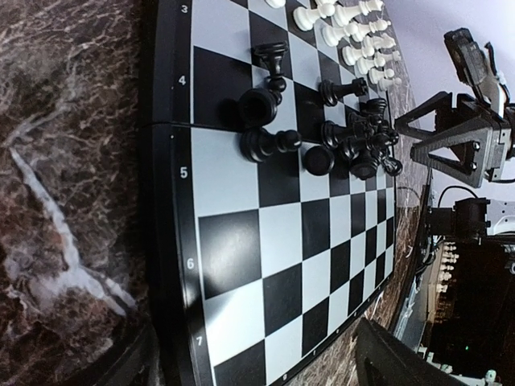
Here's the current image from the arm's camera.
Operator: Tell me how to nudge the arm so it's aiming right at the white chessmen @ (304, 16). Use metres. No need to be exact. Return JSON. Use signs: + is right and down.
Robot: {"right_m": 0.03, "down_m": -0.13}
Operator: What lateral and vertical jog brings the TCP onto the line toward the black pawn @ (333, 92)? Use metres. No need to be exact. Return JSON. Count right and down as positive.
Robot: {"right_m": 0.05, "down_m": -0.08}
Operator: How far forward along the gripper's axis does the black pawn @ (333, 92) sit relative to the gripper's fingertips? Use metres. No need to be exact. Return JSON.
Robot: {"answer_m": 0.10}
